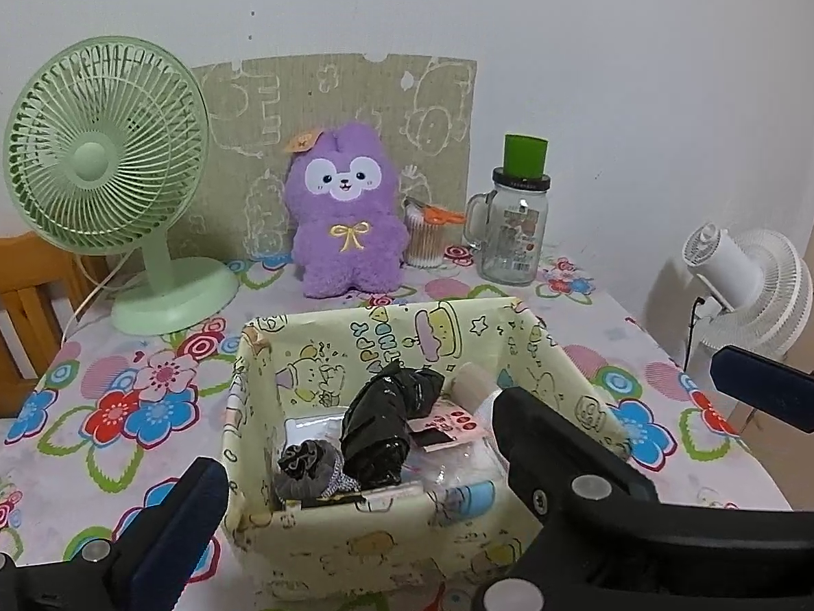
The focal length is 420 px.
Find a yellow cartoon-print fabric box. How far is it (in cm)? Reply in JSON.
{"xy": [301, 365], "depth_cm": 28.9}
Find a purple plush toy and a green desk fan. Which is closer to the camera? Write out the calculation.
Purple plush toy: pixel (339, 189), depth ~ 46.5 cm
Green desk fan: pixel (107, 132), depth ~ 26.1 cm
Compare the depths: 26.1 < 46.5
Answer: green desk fan
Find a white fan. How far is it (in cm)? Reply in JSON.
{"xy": [758, 303], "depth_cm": 55.0}
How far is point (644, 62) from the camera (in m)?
0.501
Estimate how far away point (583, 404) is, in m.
0.220
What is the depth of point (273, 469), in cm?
23.7
